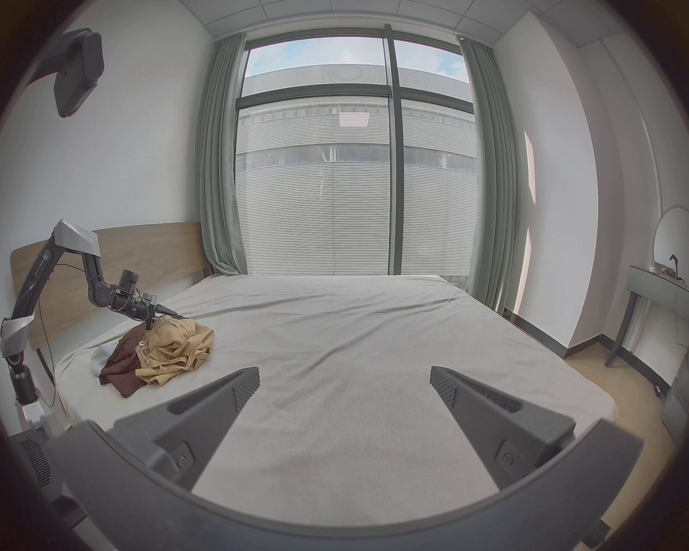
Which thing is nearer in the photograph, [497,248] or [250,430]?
[250,430]

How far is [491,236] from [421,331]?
125.7cm

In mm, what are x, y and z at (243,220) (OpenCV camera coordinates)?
(-903, -495, 1506)

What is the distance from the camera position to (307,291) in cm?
111.5

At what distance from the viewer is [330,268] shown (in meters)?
1.618

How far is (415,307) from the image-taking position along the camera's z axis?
88.1 centimetres

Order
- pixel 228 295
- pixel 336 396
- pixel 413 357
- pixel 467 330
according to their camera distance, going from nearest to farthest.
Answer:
pixel 336 396
pixel 413 357
pixel 467 330
pixel 228 295

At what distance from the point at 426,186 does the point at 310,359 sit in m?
1.487

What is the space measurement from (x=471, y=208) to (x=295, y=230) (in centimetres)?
154.1

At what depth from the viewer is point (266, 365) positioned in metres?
0.493

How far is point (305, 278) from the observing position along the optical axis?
1.397 metres

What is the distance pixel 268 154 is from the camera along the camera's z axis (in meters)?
1.373

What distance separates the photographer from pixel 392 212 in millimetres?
1452

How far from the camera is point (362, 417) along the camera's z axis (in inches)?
13.27

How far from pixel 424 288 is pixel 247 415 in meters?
1.137

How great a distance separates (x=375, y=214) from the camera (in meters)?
1.520

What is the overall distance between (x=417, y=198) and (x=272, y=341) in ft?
4.651

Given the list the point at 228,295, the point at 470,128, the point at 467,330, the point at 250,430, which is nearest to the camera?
the point at 250,430

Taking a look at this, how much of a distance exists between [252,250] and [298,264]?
449mm

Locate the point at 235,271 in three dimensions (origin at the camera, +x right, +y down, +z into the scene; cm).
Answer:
(-94.2, -4.1, 147.2)

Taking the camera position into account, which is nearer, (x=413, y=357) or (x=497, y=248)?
(x=413, y=357)

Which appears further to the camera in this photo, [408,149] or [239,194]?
[239,194]

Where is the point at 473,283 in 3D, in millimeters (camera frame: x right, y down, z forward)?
(1123, 65, 1422)
